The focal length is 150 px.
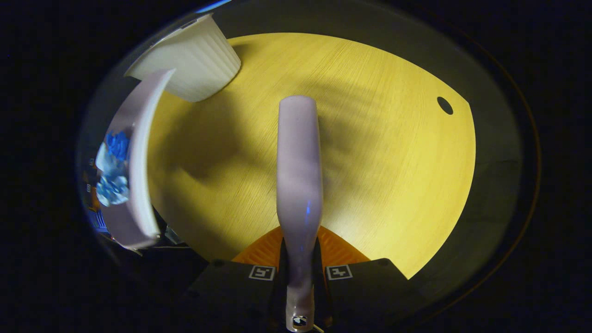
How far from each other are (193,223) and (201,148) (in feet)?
0.418

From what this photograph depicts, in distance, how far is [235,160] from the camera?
157mm

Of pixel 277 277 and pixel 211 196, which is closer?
pixel 277 277

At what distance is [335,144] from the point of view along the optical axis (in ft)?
0.468

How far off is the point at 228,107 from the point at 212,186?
0.390 ft

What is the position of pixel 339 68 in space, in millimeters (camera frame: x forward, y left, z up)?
(142, -55, 151)

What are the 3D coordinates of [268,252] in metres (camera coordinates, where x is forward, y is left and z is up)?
(0.086, 0.020, -0.064)

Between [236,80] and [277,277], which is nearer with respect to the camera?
[277,277]

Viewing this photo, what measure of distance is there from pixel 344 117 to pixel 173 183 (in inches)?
10.54

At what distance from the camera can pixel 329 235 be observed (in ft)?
0.345

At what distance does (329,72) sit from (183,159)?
24.5 cm

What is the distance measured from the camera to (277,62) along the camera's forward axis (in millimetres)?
158

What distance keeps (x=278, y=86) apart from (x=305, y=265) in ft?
0.678

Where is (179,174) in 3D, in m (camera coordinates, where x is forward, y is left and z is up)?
(0.174, 0.181, -0.007)

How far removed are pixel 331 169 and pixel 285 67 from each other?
0.541 feet

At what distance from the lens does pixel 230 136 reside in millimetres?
160

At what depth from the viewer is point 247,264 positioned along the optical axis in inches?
2.57

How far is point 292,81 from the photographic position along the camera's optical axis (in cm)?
15.0

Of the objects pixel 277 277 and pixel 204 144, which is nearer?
pixel 277 277

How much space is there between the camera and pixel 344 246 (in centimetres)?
8.9

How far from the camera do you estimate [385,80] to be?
13.2 centimetres
